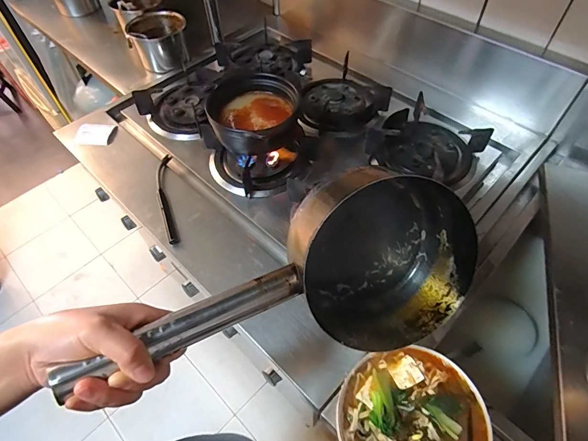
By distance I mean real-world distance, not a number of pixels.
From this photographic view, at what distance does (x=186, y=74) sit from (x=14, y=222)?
1.277 meters

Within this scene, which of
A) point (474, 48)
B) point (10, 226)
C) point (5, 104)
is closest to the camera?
point (474, 48)

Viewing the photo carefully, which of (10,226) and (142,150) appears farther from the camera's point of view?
(10,226)

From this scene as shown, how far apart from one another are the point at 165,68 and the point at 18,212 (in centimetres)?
121.8

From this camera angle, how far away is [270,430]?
3.932 ft

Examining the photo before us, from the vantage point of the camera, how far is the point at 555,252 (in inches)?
25.67

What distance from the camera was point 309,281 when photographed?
1.411 ft

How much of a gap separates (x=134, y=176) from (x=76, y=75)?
1016 millimetres

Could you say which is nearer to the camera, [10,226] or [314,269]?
[314,269]

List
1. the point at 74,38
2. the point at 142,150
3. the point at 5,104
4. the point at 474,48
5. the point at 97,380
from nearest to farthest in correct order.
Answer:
the point at 97,380 → the point at 142,150 → the point at 474,48 → the point at 74,38 → the point at 5,104

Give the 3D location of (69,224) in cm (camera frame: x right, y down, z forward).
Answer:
(-104.0, 1.9, 171.1)

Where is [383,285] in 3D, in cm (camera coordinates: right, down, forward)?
(11.0, 8.1, 45.9)

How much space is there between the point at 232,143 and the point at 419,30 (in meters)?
0.752

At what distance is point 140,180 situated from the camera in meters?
0.777

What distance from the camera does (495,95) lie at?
1.019m

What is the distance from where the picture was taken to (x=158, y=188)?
73.3 cm

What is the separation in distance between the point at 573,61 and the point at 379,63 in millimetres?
425

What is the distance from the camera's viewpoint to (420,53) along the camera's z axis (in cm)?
113.3

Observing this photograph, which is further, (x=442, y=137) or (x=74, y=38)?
(x=74, y=38)

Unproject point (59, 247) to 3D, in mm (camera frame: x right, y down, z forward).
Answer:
(-1054, 121, 1663)

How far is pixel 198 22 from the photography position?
4.499 ft

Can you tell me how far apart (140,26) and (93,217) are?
983 millimetres

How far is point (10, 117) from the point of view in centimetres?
226.2
